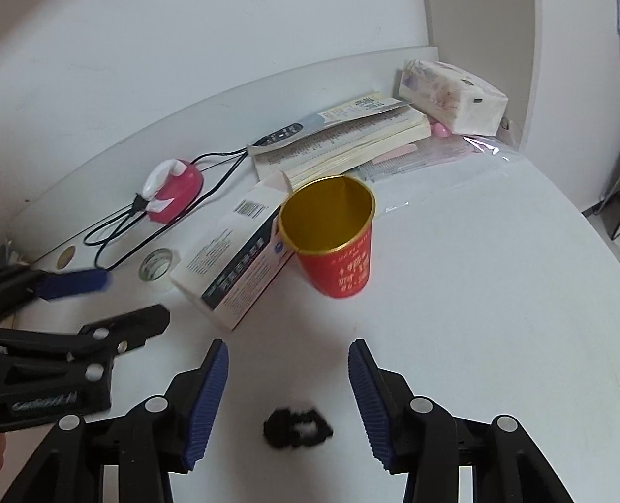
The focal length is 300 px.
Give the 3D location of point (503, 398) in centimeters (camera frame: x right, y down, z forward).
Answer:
(14.6, 10.4, 17.1)

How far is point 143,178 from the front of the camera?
0.395m

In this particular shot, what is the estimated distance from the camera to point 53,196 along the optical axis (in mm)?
352

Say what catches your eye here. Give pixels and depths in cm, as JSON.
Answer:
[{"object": "counter", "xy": [507, 282], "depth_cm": 22.7}, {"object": "black scrap", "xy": [296, 427], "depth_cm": 18.7}]

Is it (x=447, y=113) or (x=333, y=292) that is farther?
(x=447, y=113)

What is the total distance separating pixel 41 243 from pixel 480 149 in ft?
2.332

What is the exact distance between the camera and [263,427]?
0.638ft

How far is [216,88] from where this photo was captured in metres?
0.355

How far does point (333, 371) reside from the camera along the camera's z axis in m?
0.214

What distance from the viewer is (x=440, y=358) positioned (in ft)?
0.666

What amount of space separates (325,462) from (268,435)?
0.046m

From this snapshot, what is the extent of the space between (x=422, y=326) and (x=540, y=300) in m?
0.118

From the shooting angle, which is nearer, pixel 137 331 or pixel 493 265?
pixel 137 331

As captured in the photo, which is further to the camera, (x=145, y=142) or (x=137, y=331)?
(x=145, y=142)

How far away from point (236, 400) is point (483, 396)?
0.189 m

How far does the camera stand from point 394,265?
26.1 centimetres

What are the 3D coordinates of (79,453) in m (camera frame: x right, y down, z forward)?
(-0.054, 0.047, 0.044)

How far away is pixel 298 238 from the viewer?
0.732 ft
